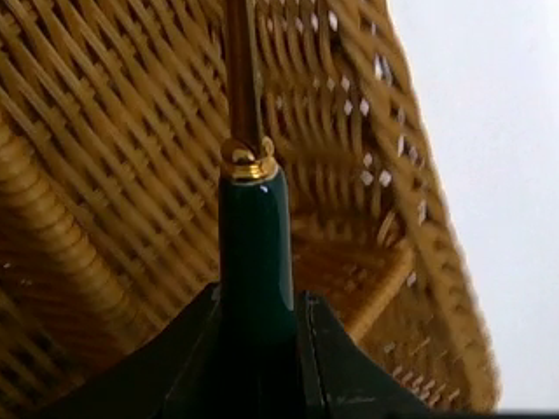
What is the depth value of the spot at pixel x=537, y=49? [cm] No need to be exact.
38 centimetres
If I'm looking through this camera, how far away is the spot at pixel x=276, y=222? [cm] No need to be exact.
11 centimetres
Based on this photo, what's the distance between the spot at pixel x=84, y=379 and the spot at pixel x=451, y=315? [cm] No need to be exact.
13 centimetres
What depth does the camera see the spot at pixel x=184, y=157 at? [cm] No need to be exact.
21 centimetres
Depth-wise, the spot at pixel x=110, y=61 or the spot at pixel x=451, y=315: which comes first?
the spot at pixel x=110, y=61
